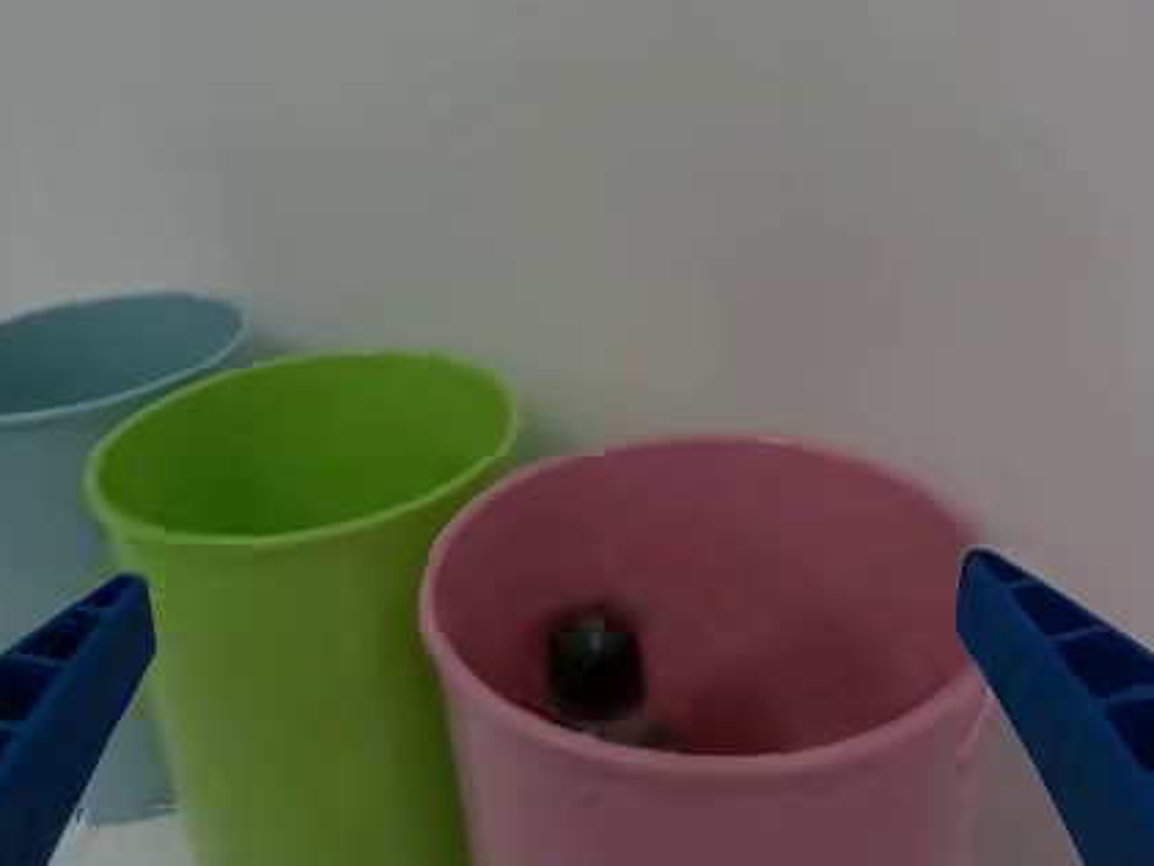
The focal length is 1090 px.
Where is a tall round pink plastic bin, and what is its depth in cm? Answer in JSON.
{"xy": [726, 859], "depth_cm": 24.6}
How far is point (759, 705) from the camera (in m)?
0.40
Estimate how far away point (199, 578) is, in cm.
35.1
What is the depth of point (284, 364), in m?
0.49
